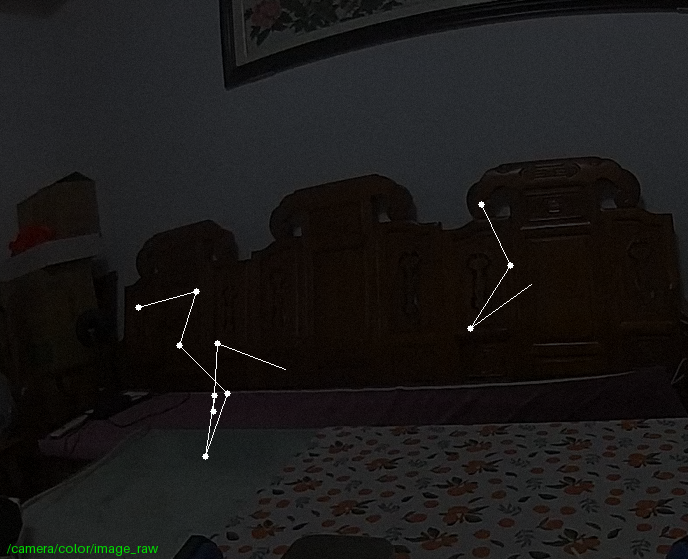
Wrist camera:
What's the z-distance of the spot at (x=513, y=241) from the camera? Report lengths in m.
1.57m
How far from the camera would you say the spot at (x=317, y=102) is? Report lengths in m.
1.86m
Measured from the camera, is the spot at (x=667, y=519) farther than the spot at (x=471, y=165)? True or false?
false
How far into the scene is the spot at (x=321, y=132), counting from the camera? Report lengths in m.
1.87m
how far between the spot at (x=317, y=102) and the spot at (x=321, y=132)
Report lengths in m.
0.11m
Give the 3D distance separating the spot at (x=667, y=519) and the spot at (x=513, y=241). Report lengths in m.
1.14m
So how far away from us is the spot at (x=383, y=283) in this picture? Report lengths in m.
1.74m
